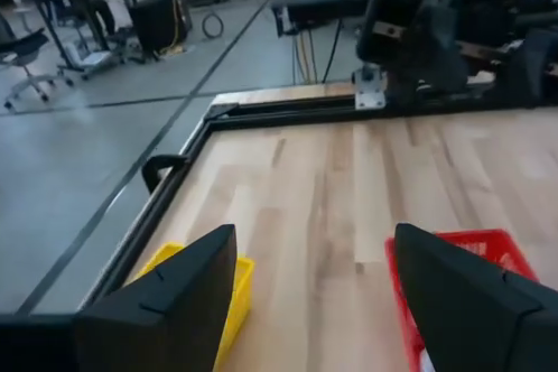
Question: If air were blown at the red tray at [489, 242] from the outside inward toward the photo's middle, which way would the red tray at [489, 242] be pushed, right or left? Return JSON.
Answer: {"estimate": "left"}

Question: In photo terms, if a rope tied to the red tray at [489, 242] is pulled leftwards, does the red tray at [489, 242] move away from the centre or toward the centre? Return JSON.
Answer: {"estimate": "toward the centre"}

